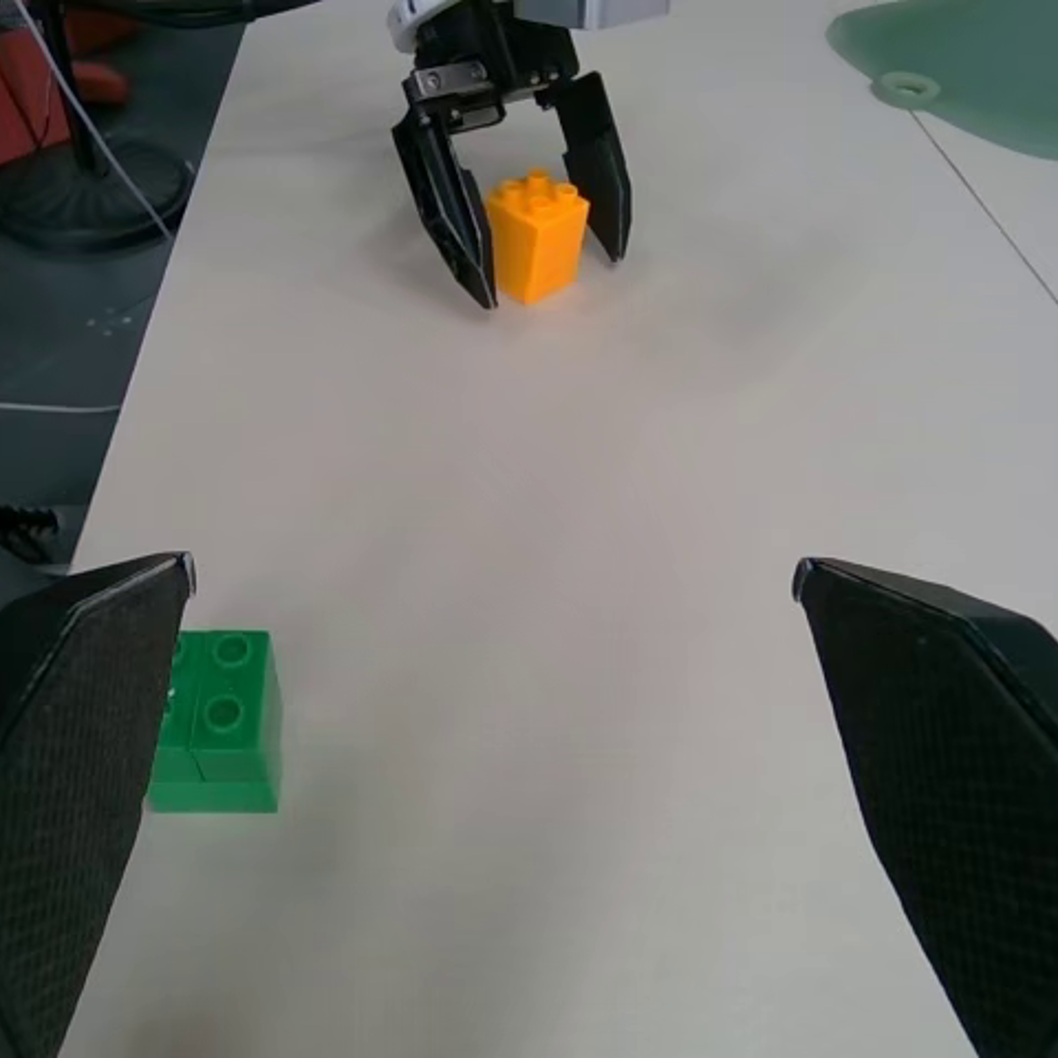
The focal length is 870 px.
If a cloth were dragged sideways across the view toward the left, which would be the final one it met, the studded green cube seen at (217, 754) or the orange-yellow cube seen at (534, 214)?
the studded green cube
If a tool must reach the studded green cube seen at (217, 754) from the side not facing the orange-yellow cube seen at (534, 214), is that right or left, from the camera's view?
left
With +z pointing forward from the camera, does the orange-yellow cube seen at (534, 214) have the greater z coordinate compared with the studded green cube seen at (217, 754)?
yes
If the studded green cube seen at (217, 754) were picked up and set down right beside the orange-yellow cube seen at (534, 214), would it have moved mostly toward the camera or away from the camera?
away from the camera
